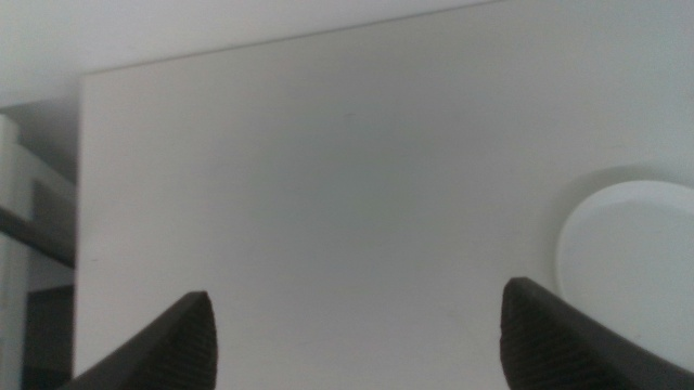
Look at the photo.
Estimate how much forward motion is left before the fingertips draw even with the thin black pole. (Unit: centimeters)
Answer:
27.3
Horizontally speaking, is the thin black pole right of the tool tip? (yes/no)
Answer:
No
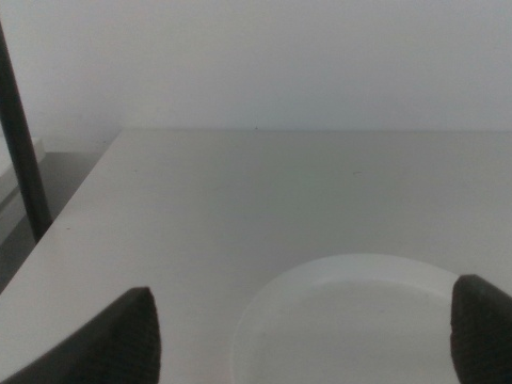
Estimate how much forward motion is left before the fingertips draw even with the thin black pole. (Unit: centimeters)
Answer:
30.4
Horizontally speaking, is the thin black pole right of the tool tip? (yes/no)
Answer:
No
